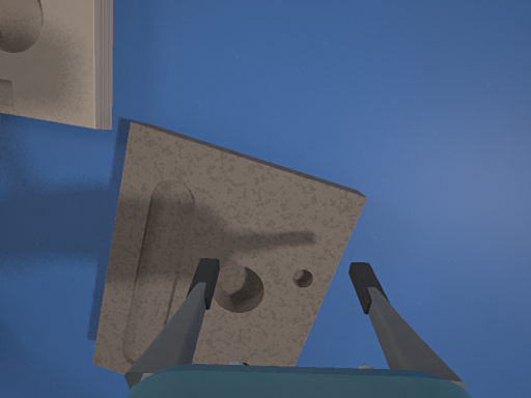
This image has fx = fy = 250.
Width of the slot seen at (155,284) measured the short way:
2.9 cm
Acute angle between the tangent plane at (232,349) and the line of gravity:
90 degrees
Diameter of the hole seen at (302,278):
1.3 cm
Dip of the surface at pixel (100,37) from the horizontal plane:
90 degrees
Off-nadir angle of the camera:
15 degrees
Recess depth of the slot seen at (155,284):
0.3 cm
